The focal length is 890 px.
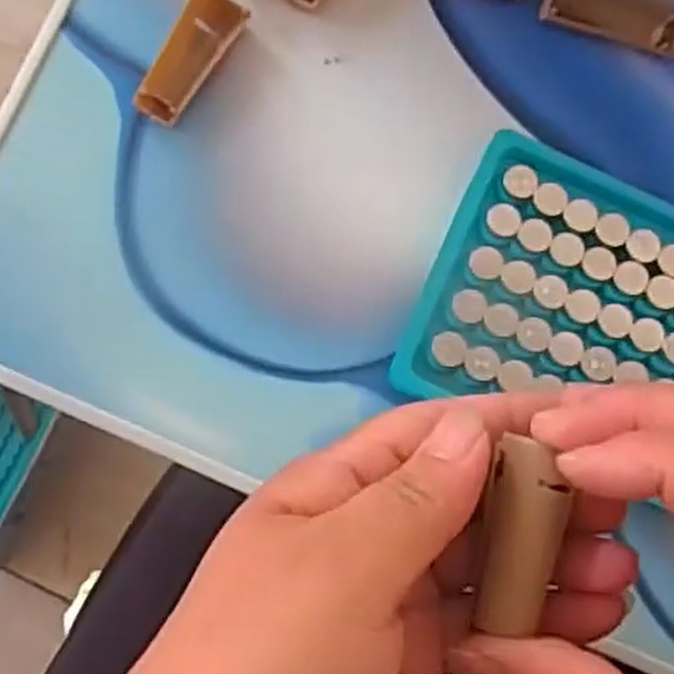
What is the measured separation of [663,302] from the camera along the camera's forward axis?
305mm

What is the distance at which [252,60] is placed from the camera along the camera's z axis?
0.312 metres

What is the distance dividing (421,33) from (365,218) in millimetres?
72

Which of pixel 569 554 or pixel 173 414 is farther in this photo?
pixel 173 414

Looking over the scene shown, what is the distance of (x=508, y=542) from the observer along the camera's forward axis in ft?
0.750

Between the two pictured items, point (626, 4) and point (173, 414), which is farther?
point (626, 4)

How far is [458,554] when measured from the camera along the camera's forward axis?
25.2 cm

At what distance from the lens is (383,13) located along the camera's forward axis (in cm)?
32.3

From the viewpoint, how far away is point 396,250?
12.57 inches

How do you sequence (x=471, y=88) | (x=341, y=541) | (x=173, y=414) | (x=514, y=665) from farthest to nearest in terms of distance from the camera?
(x=471, y=88), (x=173, y=414), (x=514, y=665), (x=341, y=541)

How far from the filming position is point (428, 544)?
8.13 inches

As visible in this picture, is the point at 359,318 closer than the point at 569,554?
No

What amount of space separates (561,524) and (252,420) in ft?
0.358

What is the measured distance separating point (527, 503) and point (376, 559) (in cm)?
4.8

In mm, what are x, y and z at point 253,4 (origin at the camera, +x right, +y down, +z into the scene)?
(-30, -119, 312)

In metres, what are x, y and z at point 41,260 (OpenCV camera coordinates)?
(-0.102, -0.026, 0.297)

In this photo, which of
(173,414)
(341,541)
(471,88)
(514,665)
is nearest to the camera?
(341,541)

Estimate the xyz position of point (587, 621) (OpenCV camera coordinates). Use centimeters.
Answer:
(6.5, 7.4, 24.0)

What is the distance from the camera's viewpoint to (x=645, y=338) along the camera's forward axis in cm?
30.2

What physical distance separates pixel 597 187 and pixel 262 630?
19.3cm

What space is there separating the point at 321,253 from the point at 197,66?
7.9 cm

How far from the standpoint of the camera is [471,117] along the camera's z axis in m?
0.326

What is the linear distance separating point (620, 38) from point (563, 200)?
74 mm
